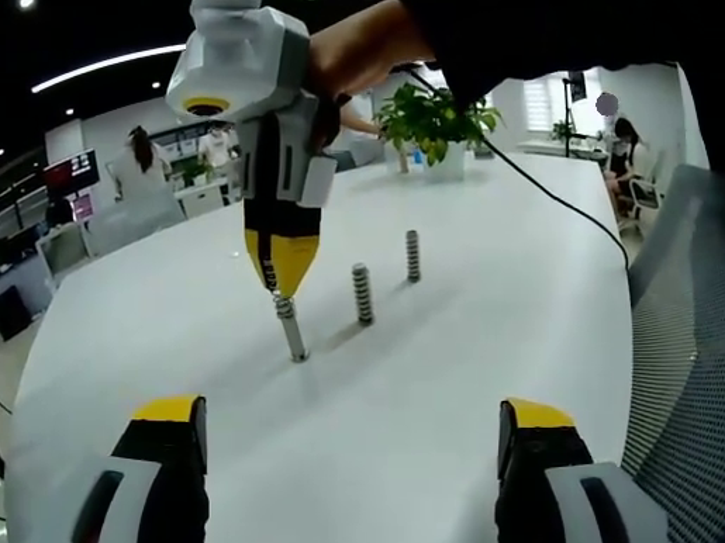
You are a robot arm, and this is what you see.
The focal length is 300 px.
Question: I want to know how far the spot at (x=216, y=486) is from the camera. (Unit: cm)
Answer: 13 centimeters

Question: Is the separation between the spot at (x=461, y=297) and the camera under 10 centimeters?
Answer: no

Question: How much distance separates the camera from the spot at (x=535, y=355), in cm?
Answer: 20 centimeters

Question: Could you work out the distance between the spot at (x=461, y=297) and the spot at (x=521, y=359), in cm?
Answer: 10 centimeters

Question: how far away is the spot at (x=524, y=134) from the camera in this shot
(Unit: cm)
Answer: 420 centimeters

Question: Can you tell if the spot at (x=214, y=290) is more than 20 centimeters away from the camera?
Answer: yes

